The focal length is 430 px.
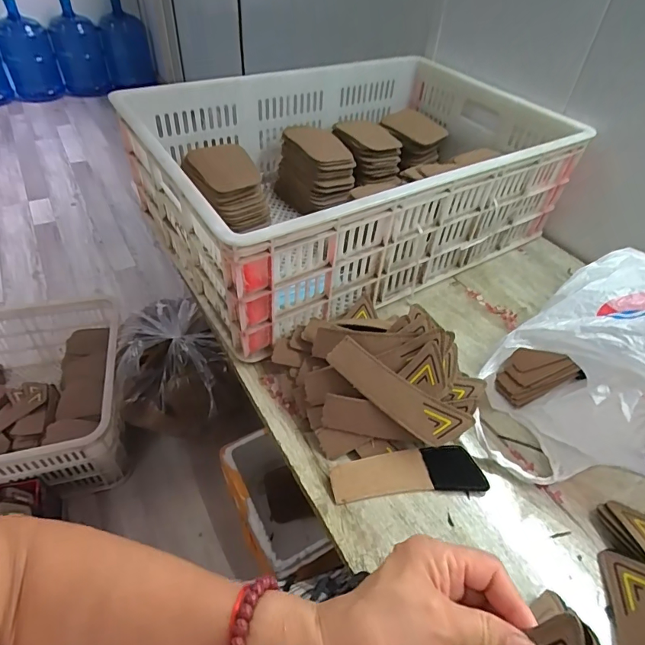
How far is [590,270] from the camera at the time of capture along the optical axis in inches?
22.13

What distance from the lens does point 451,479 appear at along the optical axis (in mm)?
437

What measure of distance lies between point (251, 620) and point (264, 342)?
13.32 inches

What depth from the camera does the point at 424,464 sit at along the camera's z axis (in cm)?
44.4

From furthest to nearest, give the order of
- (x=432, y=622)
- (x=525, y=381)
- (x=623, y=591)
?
(x=525, y=381) → (x=623, y=591) → (x=432, y=622)

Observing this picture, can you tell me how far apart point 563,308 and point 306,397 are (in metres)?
0.326

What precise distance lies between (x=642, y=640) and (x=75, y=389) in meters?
1.118

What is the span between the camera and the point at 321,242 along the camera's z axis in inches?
18.51

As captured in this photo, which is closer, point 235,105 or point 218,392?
point 235,105

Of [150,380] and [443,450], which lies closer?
[443,450]

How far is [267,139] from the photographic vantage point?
34.05 inches

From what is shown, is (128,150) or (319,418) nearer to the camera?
(319,418)

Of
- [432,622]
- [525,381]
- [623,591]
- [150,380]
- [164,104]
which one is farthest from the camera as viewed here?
[150,380]

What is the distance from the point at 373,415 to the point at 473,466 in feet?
0.371

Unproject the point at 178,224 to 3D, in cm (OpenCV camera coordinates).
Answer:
(-20.5, -13.9, 61.4)

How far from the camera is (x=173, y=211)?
602mm

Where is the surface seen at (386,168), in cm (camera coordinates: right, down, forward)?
(12.4, -29.6, 83.1)

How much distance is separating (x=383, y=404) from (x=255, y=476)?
2.019 feet

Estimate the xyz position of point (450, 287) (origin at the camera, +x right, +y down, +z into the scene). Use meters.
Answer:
(0.201, -0.056, 0.679)

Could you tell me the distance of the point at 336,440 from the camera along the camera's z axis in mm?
455

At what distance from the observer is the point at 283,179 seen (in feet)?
2.788

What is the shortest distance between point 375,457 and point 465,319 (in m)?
0.280

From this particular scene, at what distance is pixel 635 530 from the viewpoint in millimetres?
404
